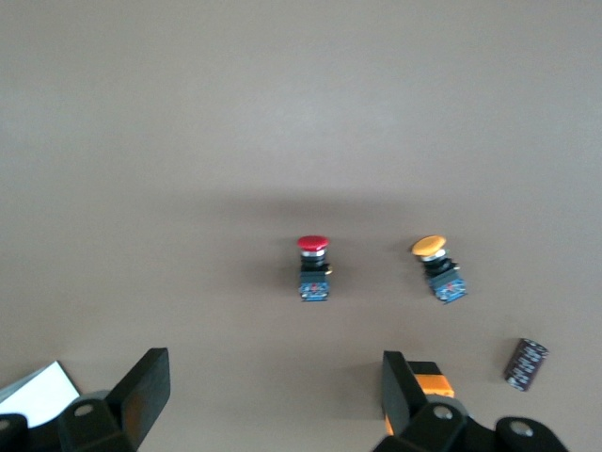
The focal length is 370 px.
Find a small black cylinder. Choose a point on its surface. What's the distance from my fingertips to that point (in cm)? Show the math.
Where the fingertips would meet: pixel (279, 360), depth ≈ 16.4 cm
Small black cylinder: pixel (527, 363), depth ≈ 46.4 cm
Ahead = object depth - fingertip depth = 46.4 - 16.4 = 30.0 cm
Right of the fingertips ≈ 29.9 cm
Down from the fingertips ≈ 11.5 cm
Straight-line distance = sqrt(ahead^2 + right^2 + down^2) = sqrt(30.0^2 + 29.9^2 + 11.5^2) = 43.9 cm
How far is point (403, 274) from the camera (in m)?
0.471
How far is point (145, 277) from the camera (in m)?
0.487
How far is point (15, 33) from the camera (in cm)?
43.2
